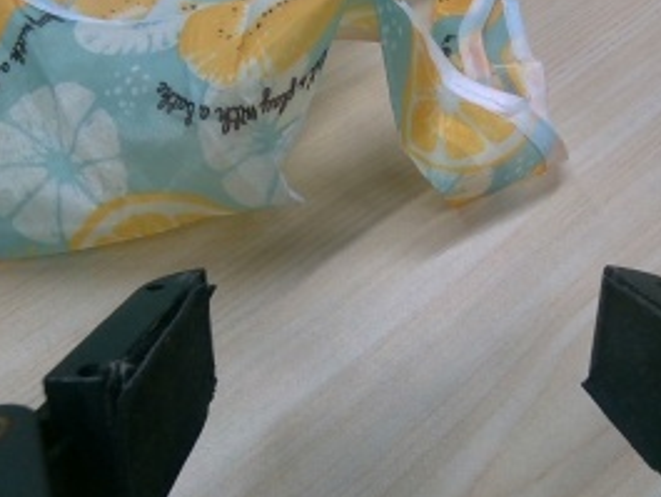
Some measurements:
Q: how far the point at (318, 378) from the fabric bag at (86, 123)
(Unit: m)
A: I'd say 0.083m.
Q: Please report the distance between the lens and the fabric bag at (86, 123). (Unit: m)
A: The camera is 0.133m from the fabric bag at (86, 123).
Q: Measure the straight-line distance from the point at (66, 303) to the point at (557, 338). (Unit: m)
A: About 0.129m, straight-line.
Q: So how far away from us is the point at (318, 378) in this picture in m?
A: It's roughly 0.132m from the lens.
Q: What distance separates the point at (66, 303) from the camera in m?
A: The camera is 0.147m from the point at (66, 303).
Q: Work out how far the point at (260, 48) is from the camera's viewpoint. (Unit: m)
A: Around 0.115m.
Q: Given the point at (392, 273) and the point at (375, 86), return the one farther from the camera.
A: The point at (375, 86), I'd say.
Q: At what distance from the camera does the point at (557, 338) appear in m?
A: 0.134m from the camera.
